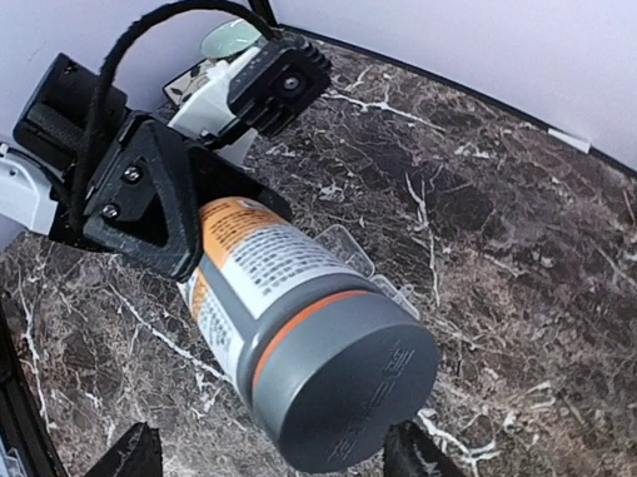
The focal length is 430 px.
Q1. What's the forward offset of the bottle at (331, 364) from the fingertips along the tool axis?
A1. 0.8 centimeters

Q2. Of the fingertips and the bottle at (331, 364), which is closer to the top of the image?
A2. the bottle at (331, 364)

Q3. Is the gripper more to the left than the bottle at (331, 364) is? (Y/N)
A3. Y

